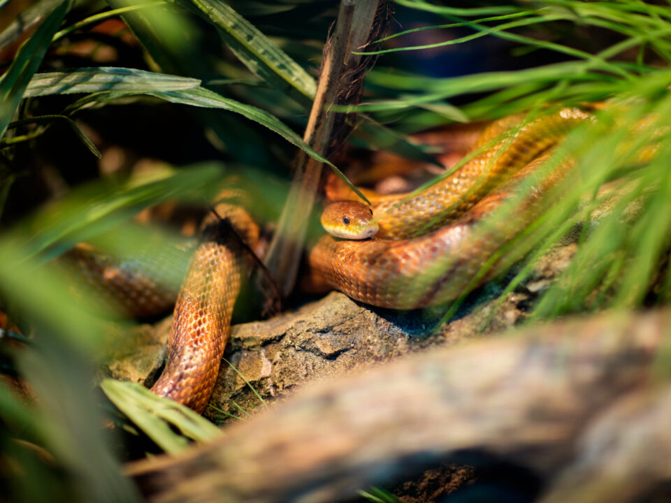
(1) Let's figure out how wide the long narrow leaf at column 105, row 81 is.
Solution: about 13mm
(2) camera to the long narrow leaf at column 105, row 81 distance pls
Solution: about 300mm
